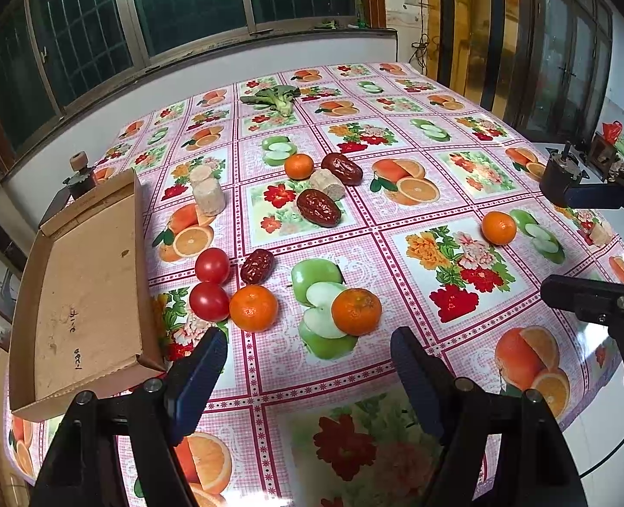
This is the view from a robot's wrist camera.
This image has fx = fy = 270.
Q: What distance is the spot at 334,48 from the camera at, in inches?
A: Depth: 43.9 in.
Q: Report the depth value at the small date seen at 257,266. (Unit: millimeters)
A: About 204 mm.
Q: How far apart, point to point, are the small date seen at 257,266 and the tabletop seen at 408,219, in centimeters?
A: That's roughly 14.8 cm.
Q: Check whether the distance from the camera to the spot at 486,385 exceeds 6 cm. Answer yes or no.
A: Yes.
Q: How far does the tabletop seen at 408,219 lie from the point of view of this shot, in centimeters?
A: Maybe 24.6 cm.
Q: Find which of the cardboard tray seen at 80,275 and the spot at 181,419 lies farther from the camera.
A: Farther: the cardboard tray seen at 80,275
